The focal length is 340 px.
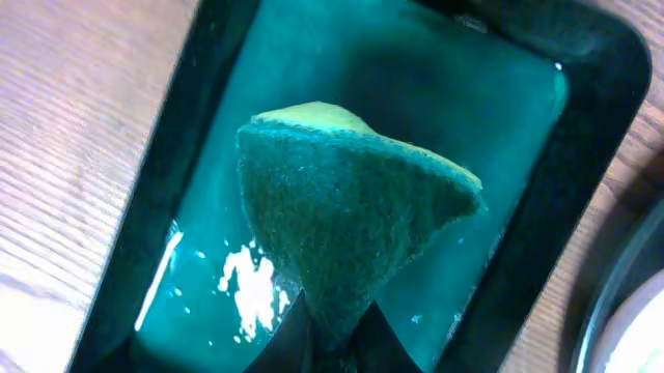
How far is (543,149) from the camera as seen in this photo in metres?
0.180

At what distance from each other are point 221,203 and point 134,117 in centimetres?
6.8

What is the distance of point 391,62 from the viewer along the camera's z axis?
0.587ft

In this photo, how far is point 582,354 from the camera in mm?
186

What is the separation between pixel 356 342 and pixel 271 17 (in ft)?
0.546

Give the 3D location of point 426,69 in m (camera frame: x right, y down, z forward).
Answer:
(0.049, -0.063, 0.179)

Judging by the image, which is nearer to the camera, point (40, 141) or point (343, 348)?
point (343, 348)

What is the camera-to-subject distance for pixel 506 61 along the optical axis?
0.582ft

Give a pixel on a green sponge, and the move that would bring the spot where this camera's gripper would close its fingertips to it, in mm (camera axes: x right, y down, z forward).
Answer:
(342, 217), offset (3, -27, -21)

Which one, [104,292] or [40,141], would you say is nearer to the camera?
[104,292]

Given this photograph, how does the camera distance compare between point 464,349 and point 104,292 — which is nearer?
point 104,292

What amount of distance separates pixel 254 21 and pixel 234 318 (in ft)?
0.546

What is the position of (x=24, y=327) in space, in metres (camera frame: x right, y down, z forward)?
(-0.186, 0.084, 0.200)

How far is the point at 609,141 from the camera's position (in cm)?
14.6

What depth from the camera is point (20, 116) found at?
0.613 feet

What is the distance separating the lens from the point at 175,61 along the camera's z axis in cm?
18.2

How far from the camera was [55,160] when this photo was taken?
0.189 meters

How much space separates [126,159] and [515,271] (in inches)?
8.54
